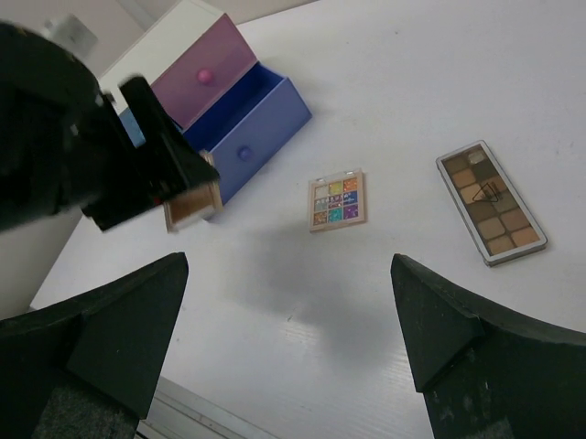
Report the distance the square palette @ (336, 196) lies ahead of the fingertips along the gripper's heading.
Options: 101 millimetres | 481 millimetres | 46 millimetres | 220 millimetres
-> 220 millimetres
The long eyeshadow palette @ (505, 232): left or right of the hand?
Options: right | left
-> right
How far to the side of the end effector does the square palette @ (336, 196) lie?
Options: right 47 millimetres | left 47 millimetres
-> right 47 millimetres
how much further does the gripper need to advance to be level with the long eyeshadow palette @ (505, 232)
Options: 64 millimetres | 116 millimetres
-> 116 millimetres
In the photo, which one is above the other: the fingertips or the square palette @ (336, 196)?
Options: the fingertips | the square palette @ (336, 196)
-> the square palette @ (336, 196)
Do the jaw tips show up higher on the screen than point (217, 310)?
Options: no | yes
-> yes
